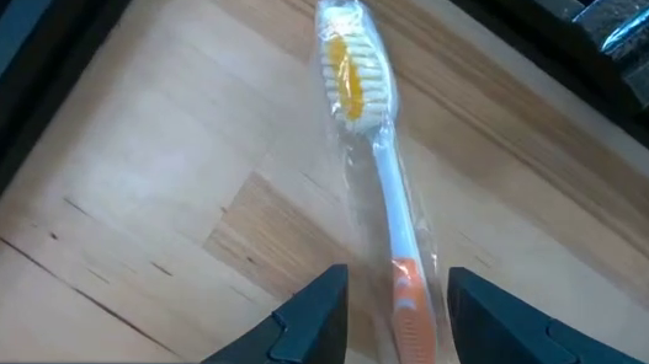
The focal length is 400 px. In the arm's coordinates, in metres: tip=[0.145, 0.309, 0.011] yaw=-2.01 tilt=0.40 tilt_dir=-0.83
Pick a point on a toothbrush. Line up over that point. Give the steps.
Toothbrush: pixel (393, 228)
Going straight down, the gripper lands at: (396, 288)
Gap right in the picture ≈ -0.002 m
Gap up in the picture ≈ 0.017 m
Picture right, in the arm's axes = (cos(yaw), sin(yaw)) = (cos(-2.01), sin(-2.01)) = (-0.425, -0.905)
Picture up, in the arm's axes = (-sin(yaw), cos(yaw)) = (0.905, -0.425)
Move = gap right × picture right + gap up × picture up = -0.002 × (-0.425, -0.905) + 0.017 × (0.905, -0.425) = (0.016, -0.005) m
Target = tip + move = (0.145, 0.309) + (0.016, -0.005) = (0.161, 0.304) m
Distance to move = √(0.016² + (-0.005)²) = 0.017 m
Already lined up (within 0.02 m)? 0.017 < 0.02, so yes
